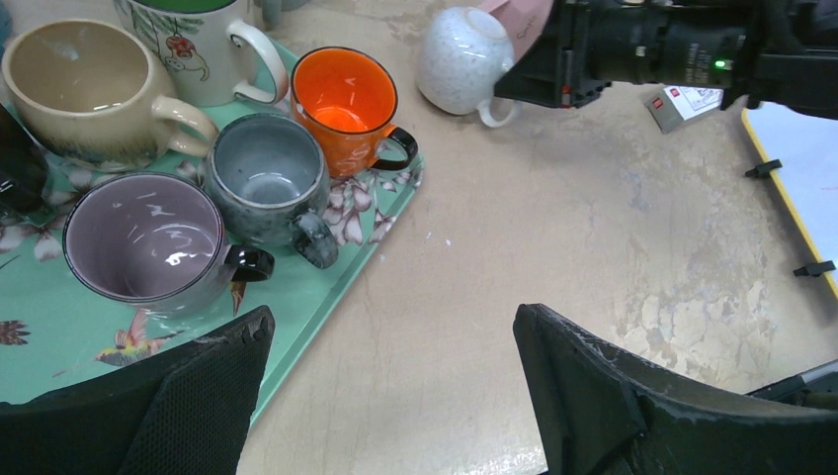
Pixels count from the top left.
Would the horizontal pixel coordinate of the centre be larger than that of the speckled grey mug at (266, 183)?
Yes.
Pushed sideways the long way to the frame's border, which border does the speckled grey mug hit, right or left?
Right.
